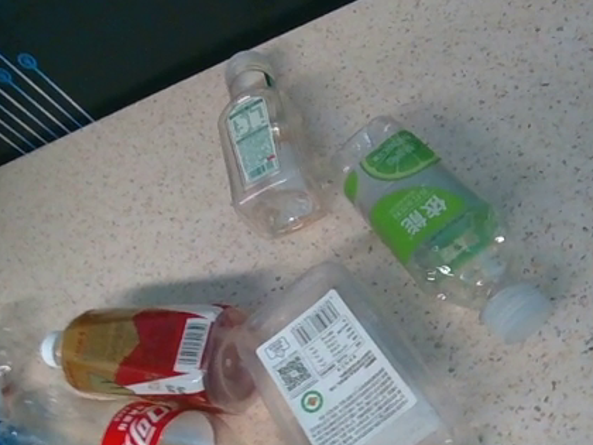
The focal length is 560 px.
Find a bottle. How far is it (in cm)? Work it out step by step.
Position in the image: (442, 232)
Edge pixels: (403, 266), (483, 201)
Size in the image = sqrt((483 - 403)^2 + (266 - 201)^2) = 103 px
Physical size: about 5.5 cm
Distance = focal length * physical size / size in the image = 560 * 5.5 / 103 = 29.9 cm
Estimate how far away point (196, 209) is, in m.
0.48
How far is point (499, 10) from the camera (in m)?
0.41
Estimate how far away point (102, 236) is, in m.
0.53
